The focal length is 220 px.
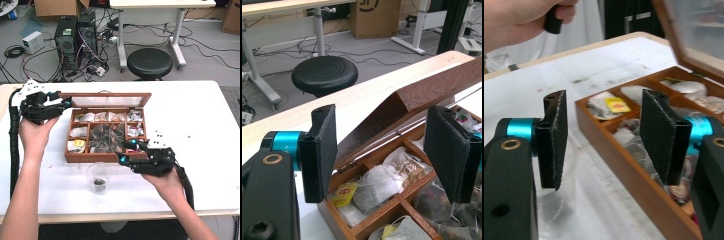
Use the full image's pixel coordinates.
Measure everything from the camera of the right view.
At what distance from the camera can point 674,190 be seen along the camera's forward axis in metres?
0.203

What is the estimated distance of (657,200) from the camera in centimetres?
19.6

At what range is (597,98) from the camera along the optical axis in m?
0.306

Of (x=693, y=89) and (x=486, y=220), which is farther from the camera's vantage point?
(x=693, y=89)

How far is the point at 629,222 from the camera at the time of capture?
22.2 centimetres

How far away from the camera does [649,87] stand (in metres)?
0.348

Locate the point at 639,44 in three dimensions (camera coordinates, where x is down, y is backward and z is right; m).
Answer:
(-0.209, -0.610, 0.097)

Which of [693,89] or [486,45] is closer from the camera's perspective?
[486,45]

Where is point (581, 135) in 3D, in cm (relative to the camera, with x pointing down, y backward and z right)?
(2.3, -32.5, -3.4)

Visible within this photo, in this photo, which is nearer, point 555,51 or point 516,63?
point 516,63

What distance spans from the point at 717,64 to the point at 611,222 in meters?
0.243

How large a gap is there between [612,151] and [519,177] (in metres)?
0.192

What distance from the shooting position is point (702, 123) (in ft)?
0.299

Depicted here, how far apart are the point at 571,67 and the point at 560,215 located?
1.189 ft

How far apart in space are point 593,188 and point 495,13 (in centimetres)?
22.3

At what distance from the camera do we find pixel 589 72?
48.4cm

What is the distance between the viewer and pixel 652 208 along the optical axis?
0.211 metres
